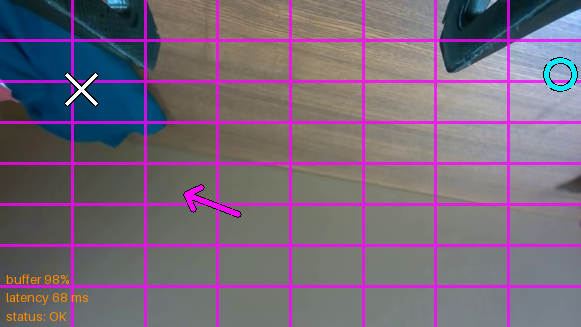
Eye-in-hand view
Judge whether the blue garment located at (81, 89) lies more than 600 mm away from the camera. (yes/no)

No

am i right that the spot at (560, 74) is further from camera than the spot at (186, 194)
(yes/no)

No

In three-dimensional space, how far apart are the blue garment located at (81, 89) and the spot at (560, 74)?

About 609 mm

